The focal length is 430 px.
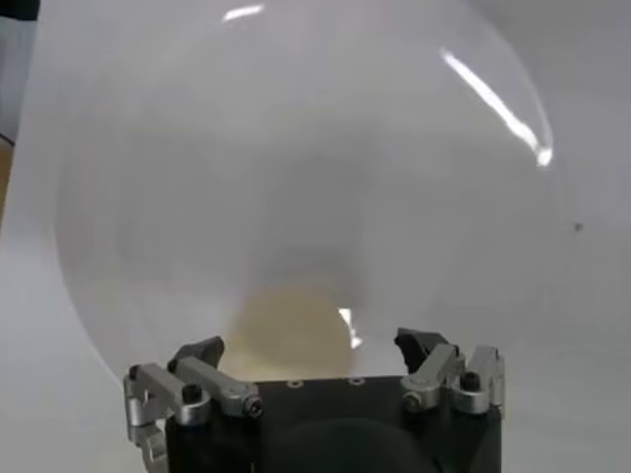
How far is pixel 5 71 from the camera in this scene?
0.747 metres

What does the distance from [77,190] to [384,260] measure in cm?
19.9

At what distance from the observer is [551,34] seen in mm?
293

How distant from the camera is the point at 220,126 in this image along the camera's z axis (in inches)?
10.54

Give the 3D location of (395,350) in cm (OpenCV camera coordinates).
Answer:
(5.1, 7.3, 27.7)

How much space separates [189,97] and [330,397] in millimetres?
203

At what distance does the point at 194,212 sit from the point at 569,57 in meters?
0.268

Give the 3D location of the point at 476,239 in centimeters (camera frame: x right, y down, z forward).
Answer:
(10.4, 0.2, 28.4)

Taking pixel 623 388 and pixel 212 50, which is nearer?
pixel 212 50

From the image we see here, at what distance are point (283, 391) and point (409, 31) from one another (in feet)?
0.772

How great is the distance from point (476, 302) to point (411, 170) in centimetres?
9.6

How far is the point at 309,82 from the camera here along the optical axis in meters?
0.274

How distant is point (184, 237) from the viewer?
26.5 centimetres

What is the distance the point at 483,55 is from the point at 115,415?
0.328 metres

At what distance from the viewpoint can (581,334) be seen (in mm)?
291

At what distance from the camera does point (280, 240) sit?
10.66 inches

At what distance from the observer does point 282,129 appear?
27.2cm

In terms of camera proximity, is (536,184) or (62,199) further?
(536,184)

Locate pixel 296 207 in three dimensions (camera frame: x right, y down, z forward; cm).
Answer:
(-1.3, -1.8, 27.2)

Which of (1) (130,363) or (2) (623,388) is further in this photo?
(2) (623,388)

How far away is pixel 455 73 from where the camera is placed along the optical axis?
28.2cm
